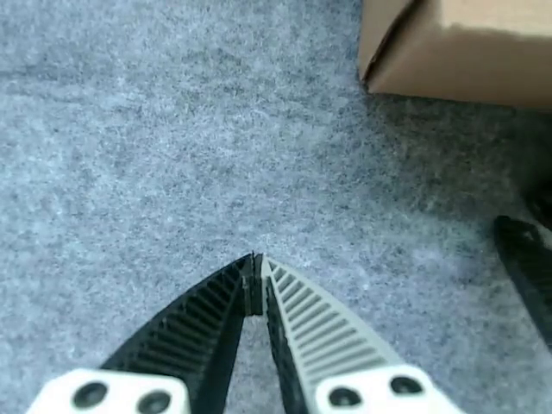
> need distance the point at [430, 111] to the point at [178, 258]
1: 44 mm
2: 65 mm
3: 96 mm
3
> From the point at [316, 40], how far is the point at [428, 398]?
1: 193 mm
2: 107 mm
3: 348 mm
2
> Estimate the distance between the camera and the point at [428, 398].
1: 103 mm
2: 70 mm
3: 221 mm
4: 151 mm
2
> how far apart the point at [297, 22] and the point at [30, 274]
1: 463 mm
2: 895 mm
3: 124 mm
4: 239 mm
3
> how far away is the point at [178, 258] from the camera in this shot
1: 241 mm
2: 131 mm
2
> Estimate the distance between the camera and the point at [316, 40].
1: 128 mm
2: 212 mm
1
